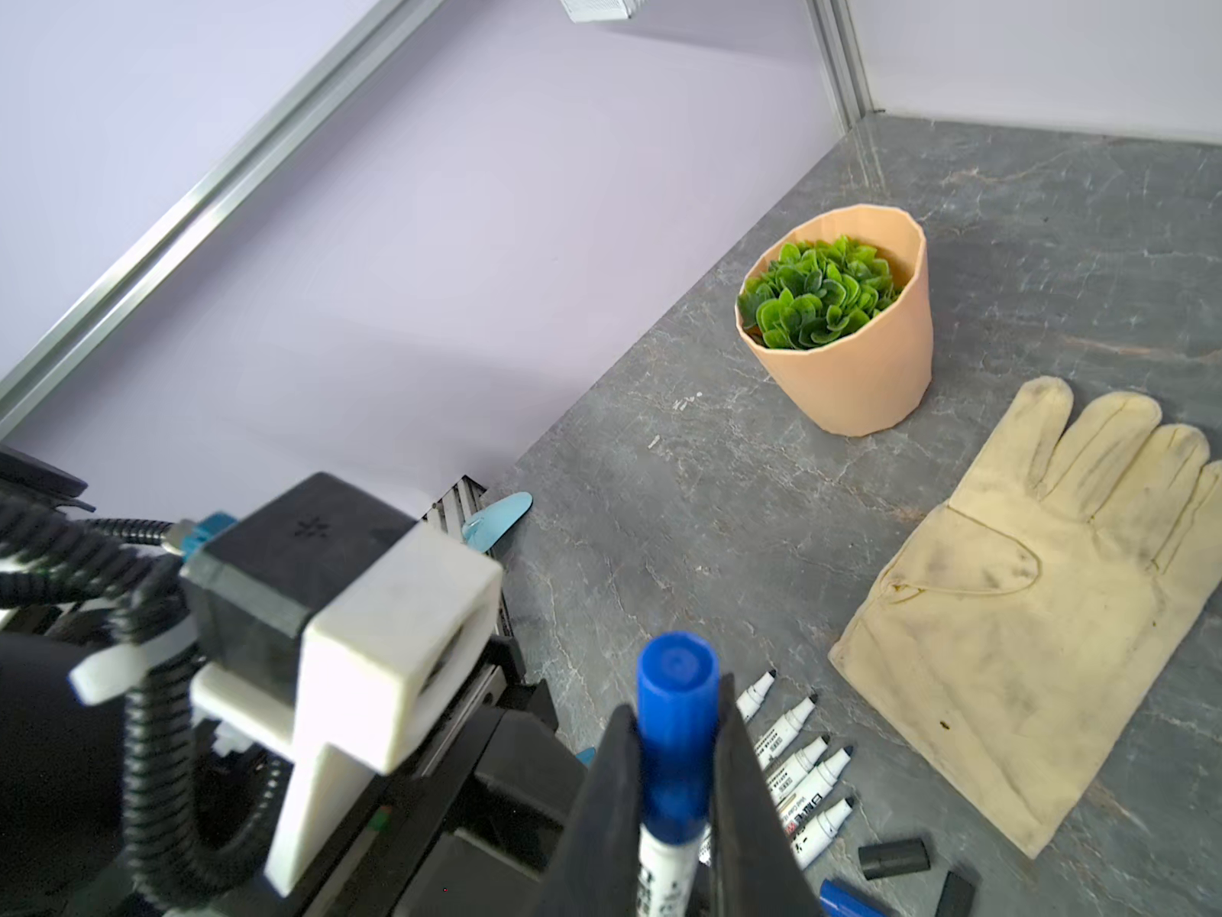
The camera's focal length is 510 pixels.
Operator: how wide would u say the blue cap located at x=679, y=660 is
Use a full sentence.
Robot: The span of the blue cap located at x=679, y=660 from edge to edge is 0.5 inches.
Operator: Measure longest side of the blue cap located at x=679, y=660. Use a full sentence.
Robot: Lengthwise, the blue cap located at x=679, y=660 comes in at around 1.4 inches.
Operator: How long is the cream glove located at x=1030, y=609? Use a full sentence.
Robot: Based on the photo, the length of the cream glove located at x=1030, y=609 is estimated at 9.1 inches.
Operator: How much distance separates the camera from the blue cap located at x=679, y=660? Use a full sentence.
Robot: Along the camera's viewing axis, the blue cap located at x=679, y=660 is 3.2 inches out.
